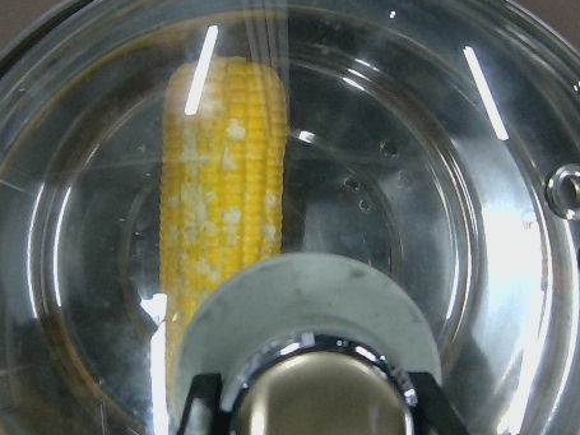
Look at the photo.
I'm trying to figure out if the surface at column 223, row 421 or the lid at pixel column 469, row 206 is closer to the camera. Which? The surface at column 223, row 421.
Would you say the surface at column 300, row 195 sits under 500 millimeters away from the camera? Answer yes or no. Yes.
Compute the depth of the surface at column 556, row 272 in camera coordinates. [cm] 20.8 centimeters.
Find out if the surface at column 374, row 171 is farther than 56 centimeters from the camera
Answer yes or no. No.
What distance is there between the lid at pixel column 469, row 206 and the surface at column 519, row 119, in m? 0.043 meters.
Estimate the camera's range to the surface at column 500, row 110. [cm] 19.6 centimeters.
